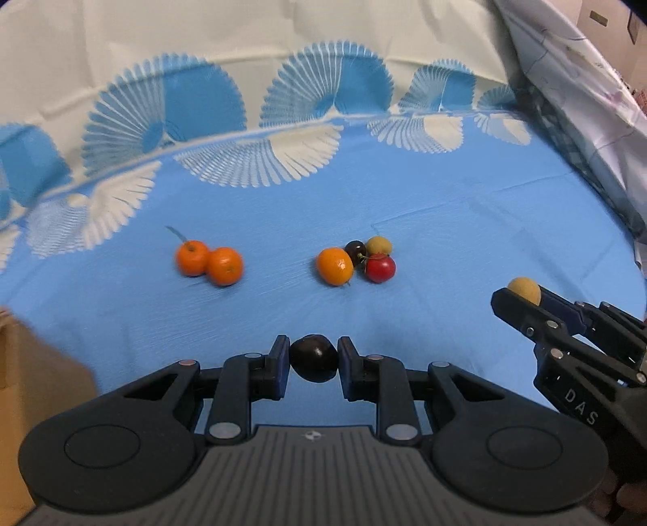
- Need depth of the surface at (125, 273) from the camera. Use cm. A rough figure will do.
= 30
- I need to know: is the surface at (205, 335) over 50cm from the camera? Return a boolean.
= False
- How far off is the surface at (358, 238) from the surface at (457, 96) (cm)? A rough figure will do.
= 55
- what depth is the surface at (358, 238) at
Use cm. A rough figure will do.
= 35
